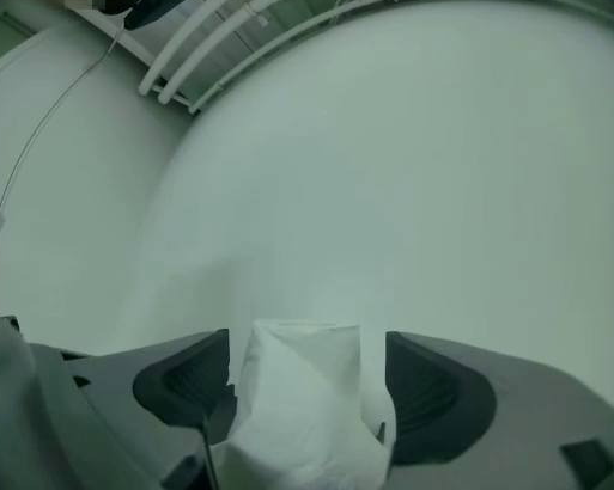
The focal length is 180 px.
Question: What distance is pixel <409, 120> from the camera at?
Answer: 19.6cm

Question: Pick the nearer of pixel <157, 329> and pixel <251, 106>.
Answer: Pixel <157, 329>

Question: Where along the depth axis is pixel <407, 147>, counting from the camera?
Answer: 18.6cm

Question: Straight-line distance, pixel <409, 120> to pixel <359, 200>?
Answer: 14.3cm

